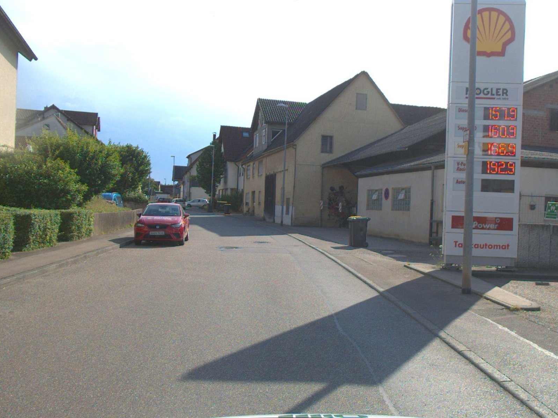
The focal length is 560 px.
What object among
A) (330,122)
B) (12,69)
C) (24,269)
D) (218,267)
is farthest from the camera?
(330,122)

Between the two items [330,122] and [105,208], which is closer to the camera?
[105,208]

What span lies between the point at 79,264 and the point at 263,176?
37463mm

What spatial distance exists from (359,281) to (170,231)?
1008 cm

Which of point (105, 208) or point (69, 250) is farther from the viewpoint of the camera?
point (105, 208)

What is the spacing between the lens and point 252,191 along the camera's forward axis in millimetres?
56412

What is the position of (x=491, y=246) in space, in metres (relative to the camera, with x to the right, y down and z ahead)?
(5.00, 0.85, 13.12)

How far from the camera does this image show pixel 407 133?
3550cm

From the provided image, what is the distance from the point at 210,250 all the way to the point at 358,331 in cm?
1207

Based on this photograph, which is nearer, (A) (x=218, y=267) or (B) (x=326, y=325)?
(B) (x=326, y=325)

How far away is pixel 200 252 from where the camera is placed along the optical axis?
1774 centimetres

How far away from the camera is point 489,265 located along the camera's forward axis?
13.9m

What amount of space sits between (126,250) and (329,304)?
36.8 feet

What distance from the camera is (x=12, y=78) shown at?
84.6ft

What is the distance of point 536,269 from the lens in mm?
13442

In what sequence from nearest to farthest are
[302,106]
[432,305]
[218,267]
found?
[432,305] < [218,267] < [302,106]

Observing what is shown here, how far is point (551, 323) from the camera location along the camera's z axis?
7008mm

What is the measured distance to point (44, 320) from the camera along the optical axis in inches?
289

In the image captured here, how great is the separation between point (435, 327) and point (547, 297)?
3.68m

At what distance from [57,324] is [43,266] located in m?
5.50

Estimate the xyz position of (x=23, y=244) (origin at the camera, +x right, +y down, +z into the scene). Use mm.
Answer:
(-6584, 861, 14701)

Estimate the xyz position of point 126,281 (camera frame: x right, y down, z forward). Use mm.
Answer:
(-2935, 1332, 10913)

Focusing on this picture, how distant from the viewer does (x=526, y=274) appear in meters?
12.4
